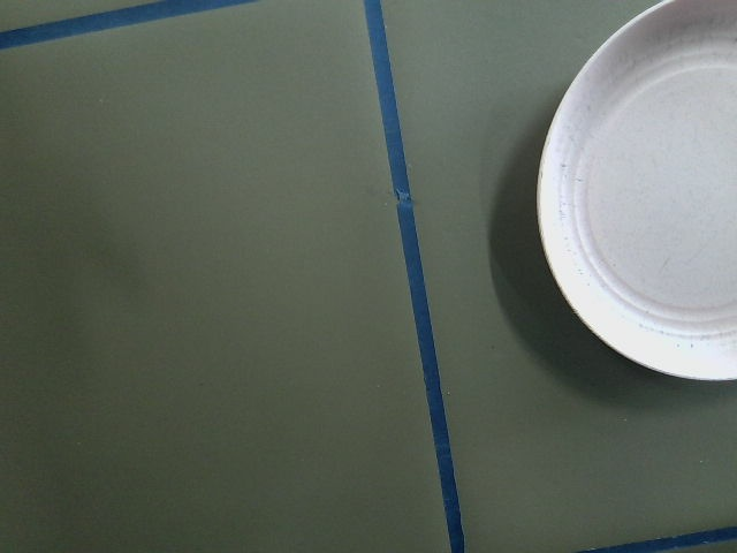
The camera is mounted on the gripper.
how far away is point (81, 258) from the camera in this shot
Give it in cm. Number only.
34.2
distance camera point (456, 149)
Give it in cm. Number only.
33.3
Compute the depth of point (504, 477) in camera coordinates. Give it in cm. Number only.
36.1
Give me the range from the camera to point (456, 468). Give it in cm. Number only.
36.0
What's the z-distance of point (112, 386) from the camera (cm)? Number only.
35.4
What's the straight distance from point (456, 149) over to point (81, 258) (cm)? Number only.
24.9
Give the 3D distance separating point (562, 396) and point (504, 477). Give it in cm. Number only.
6.7
What is the direct line distance between point (456, 468) and point (112, 386) (cm)? Number only.
23.6
